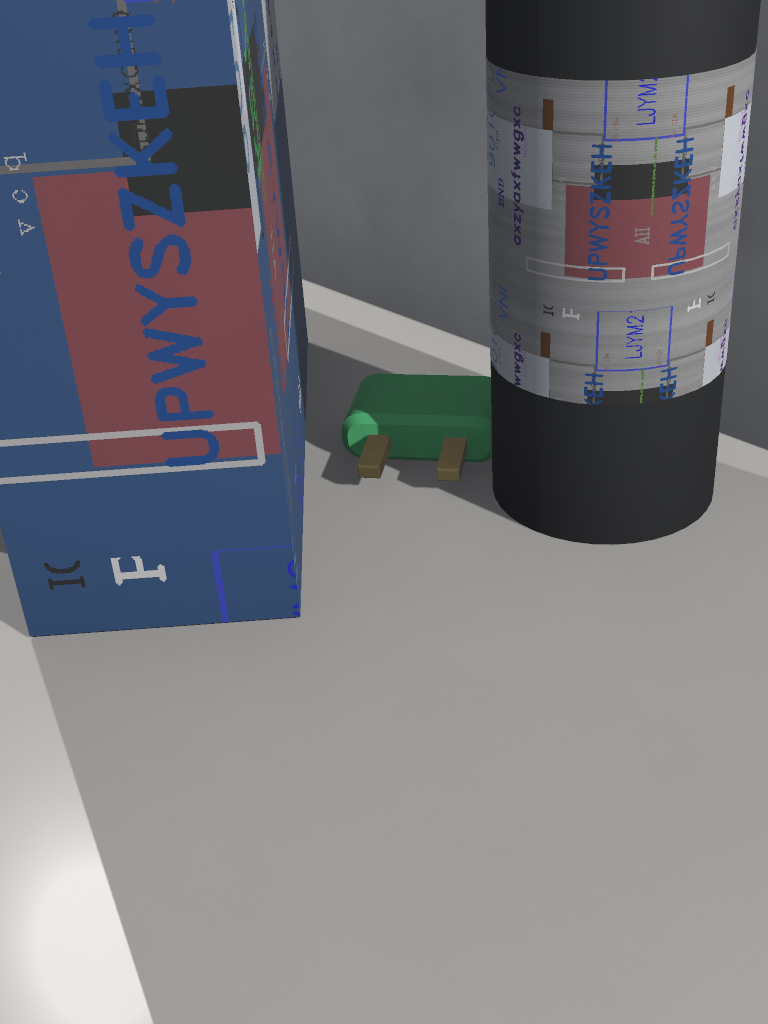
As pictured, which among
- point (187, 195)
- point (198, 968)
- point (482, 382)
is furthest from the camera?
point (482, 382)

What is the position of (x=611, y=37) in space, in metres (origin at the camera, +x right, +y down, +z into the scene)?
(0.046, -0.096, 0.248)

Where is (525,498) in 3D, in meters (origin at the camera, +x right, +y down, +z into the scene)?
(0.037, -0.004, 0.318)

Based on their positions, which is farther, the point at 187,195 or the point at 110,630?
the point at 110,630

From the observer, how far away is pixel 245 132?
23.8 centimetres

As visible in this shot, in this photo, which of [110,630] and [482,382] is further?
[482,382]

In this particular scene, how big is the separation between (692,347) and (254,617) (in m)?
0.12

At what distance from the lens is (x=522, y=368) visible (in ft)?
0.98

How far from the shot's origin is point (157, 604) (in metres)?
0.29

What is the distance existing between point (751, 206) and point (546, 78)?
0.09m

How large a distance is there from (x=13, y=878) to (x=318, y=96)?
300mm

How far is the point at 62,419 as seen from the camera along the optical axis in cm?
26.3

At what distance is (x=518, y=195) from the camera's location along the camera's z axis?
0.910ft

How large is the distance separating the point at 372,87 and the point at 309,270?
87 mm

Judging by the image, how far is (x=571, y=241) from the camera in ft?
0.90

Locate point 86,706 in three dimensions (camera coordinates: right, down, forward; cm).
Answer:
(-6.6, 4.3, 27.1)

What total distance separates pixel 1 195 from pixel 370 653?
0.412 feet

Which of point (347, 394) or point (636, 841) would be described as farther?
point (347, 394)

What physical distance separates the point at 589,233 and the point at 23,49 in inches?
4.85

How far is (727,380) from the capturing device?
1.147ft

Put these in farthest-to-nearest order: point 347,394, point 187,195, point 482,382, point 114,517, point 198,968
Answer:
point 347,394 → point 482,382 → point 114,517 → point 187,195 → point 198,968

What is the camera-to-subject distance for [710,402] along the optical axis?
0.995 ft

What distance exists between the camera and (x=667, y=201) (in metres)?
0.27
